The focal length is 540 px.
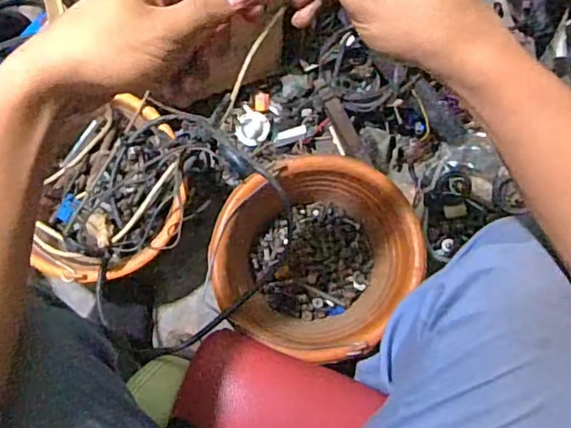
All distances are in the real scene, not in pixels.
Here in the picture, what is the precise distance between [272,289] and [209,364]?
0.600 ft

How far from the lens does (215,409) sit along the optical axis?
0.588 metres

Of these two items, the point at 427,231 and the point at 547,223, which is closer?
the point at 547,223

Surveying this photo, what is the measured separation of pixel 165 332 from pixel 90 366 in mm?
421

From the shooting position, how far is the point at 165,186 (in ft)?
2.269

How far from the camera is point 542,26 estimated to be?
0.807m

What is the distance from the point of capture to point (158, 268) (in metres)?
0.832

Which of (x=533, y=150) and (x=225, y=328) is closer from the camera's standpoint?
(x=533, y=150)

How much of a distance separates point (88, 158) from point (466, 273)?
56.1 cm

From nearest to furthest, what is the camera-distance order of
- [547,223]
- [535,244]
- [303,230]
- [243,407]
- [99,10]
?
[99,10] < [547,223] < [535,244] < [243,407] < [303,230]

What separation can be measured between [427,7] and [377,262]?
1.620ft

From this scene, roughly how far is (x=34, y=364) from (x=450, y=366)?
0.297 metres

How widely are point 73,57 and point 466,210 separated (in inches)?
23.93

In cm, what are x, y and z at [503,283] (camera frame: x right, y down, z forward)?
(14.6, 4.7, 37.5)

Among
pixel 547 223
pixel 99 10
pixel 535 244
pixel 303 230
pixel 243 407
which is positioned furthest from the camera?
pixel 303 230

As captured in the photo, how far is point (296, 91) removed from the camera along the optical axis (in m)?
0.838

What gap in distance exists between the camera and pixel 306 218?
782mm

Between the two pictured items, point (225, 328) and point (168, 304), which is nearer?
point (225, 328)

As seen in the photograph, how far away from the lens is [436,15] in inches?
11.66

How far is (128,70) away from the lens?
0.971 feet

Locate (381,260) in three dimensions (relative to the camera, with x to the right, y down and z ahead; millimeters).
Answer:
(130, 63, 744)

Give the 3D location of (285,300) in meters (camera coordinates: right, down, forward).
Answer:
(-0.001, 0.125, 0.779)

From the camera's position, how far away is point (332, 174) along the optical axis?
70.1 cm
